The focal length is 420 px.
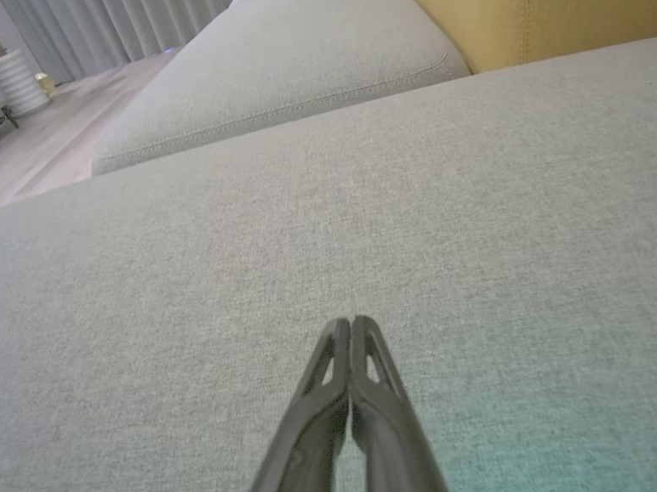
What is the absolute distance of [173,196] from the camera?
11.70 inches

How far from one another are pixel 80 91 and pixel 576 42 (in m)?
3.479

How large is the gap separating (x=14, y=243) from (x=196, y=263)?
0.192 m

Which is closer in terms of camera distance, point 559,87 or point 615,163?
point 615,163

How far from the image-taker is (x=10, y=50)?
10.651 ft

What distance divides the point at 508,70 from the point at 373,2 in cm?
54.0

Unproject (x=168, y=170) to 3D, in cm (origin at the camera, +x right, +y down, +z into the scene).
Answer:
(-12.8, -6.0, 35.2)

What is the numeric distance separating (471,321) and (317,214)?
4.18 inches

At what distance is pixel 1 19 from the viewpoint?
3.270m

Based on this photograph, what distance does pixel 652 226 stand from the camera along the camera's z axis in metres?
0.161

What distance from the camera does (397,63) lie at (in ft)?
1.806

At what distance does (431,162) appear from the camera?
237 mm

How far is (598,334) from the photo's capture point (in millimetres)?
132

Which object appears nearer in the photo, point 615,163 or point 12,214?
point 615,163

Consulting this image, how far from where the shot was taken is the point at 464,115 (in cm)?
28.0

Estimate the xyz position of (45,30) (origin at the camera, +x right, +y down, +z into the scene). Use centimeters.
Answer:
(-217.1, -165.3, 344.6)

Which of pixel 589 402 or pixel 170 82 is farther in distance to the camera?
pixel 170 82

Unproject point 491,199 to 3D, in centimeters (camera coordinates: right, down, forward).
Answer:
(7.7, -2.2, 19.8)

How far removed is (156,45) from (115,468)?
12.971 ft

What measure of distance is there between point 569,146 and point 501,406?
0.155 m

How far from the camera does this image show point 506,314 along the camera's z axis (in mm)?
147

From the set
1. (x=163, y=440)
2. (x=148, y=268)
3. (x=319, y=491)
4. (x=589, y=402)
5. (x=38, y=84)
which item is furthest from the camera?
(x=38, y=84)

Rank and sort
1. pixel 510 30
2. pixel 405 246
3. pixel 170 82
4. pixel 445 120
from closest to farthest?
pixel 405 246 → pixel 445 120 → pixel 510 30 → pixel 170 82
